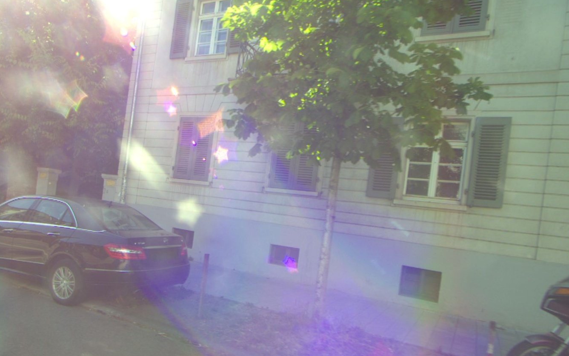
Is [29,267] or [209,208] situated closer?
[29,267]

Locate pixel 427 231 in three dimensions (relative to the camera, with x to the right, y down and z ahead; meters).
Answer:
(2.87, 1.05, 8.82)

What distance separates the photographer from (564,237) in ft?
26.0

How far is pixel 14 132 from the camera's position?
41.2 feet

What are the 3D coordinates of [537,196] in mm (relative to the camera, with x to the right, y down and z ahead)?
(4550, 351, 8204)

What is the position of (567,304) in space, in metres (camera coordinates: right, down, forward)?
(2.78, 1.22, 4.40)

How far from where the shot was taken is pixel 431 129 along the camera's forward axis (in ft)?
14.2

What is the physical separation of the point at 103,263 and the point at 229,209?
18.1ft

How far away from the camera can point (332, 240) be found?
17.8ft

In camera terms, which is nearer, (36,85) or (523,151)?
(523,151)

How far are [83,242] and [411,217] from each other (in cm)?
640

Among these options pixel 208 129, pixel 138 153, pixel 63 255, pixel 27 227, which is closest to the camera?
pixel 63 255

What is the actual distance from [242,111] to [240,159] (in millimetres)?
5068

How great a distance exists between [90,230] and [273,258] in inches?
212

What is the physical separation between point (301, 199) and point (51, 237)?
5.72 m

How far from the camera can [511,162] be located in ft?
27.7

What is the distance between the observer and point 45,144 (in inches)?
500

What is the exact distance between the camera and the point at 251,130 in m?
5.84

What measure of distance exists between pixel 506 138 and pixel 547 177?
0.95 m

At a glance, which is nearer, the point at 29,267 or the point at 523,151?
the point at 29,267

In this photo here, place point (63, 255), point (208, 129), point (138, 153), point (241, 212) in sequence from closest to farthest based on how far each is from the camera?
point (63, 255) → point (241, 212) → point (208, 129) → point (138, 153)

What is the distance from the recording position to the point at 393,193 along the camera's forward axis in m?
9.11

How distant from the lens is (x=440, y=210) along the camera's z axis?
28.7 ft
